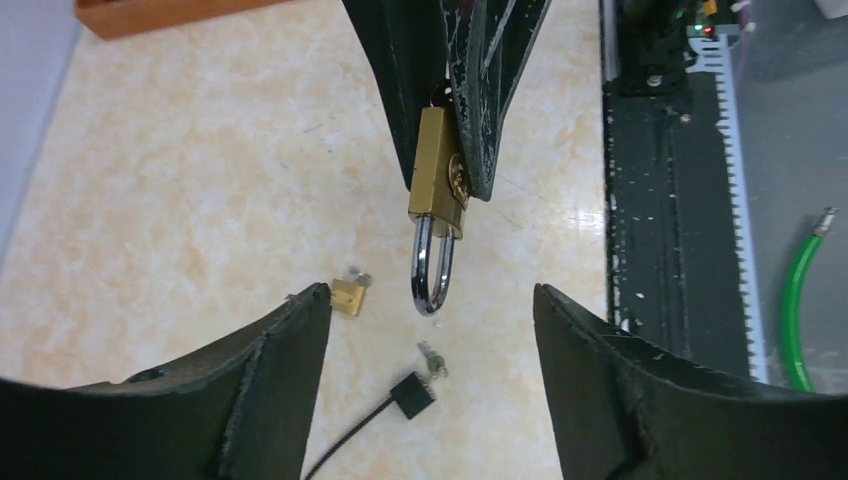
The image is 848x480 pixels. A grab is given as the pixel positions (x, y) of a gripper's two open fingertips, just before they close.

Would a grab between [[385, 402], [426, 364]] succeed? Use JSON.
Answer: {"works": true}

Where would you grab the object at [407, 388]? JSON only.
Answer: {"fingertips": [[392, 411], [436, 377]]}

